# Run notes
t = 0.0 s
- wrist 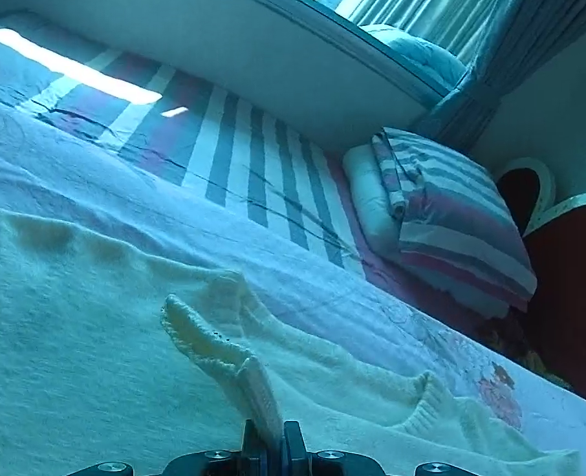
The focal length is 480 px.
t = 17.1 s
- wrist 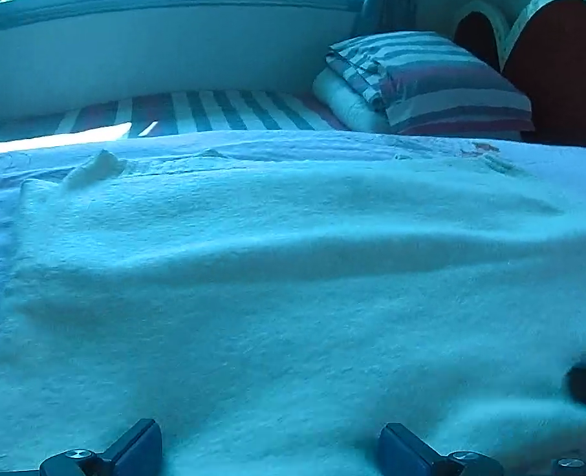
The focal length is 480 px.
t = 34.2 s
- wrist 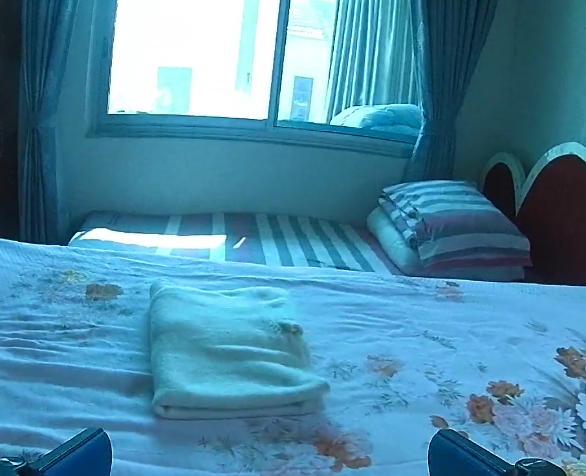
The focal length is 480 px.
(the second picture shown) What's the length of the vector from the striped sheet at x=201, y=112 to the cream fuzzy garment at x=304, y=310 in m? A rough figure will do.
1.5
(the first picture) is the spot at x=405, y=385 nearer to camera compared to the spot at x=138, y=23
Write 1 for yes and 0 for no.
1
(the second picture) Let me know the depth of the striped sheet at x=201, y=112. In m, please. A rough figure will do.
1.6
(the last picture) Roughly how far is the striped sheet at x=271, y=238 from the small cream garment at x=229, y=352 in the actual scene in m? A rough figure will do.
1.5
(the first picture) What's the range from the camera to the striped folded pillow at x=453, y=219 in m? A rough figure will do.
1.3
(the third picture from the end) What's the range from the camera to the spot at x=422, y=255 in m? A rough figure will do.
1.3
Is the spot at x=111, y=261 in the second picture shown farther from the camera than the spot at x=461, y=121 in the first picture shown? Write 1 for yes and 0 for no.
0
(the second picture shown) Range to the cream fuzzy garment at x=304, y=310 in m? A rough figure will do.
0.2
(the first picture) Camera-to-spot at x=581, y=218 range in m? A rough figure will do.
1.5
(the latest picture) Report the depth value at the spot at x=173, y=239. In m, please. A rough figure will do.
1.9
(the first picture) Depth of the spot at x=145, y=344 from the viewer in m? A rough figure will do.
0.2
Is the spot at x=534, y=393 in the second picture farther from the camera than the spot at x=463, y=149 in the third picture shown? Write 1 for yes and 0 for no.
0
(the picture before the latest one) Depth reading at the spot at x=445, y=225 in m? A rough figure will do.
0.3
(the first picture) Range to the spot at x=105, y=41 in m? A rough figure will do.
1.6
